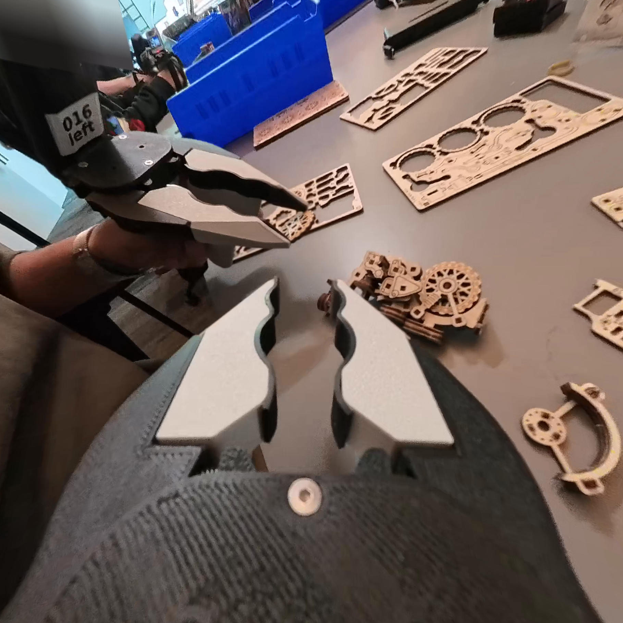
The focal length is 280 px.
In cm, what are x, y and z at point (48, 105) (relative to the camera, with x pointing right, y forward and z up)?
(-15.2, 15.5, 12.0)

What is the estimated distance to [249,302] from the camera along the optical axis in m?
0.110

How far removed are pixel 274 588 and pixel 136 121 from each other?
126.1 centimetres

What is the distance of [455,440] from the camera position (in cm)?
6.5

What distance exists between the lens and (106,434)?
2.52 inches

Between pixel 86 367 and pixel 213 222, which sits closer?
pixel 213 222

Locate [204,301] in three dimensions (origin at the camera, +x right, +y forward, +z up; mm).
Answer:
(-581, 1493, 61)

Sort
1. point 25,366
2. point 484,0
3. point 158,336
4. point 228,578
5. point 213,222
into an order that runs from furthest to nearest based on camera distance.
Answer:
point 158,336 → point 484,0 → point 25,366 → point 213,222 → point 228,578

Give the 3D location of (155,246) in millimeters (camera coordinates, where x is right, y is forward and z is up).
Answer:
(-131, 229, 56)

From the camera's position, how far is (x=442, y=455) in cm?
6.2

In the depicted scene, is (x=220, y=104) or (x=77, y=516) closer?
(x=77, y=516)

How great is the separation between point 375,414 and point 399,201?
9.20 inches

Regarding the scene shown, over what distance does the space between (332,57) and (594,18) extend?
1.514ft

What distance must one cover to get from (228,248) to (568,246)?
8.72 inches

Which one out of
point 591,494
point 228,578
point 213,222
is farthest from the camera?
point 213,222

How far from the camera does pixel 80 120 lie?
178 millimetres

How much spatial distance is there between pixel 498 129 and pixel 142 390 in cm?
33.3

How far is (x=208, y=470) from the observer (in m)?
0.064

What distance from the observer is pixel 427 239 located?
0.218m

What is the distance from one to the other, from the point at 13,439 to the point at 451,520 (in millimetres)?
248

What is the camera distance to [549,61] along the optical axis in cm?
27.4

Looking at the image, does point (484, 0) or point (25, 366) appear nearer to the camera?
point (25, 366)

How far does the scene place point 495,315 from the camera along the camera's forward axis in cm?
16.8
